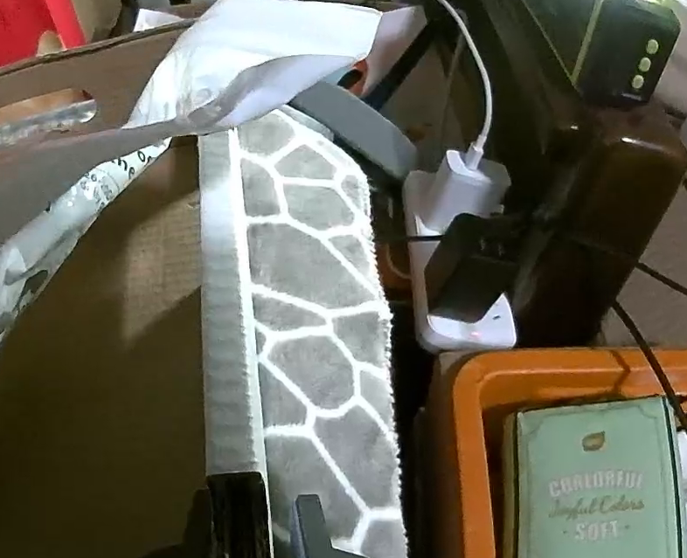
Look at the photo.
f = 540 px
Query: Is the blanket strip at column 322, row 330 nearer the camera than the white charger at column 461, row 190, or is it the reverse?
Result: The blanket strip.
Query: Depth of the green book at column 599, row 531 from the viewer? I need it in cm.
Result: About 19.0 centimetres.
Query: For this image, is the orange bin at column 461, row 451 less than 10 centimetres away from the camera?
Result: No.
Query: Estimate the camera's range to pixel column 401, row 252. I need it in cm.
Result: About 42.5 centimetres.
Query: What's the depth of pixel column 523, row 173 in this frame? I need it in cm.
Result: About 36.6 centimetres.
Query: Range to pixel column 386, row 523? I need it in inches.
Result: About 5.8 inches.
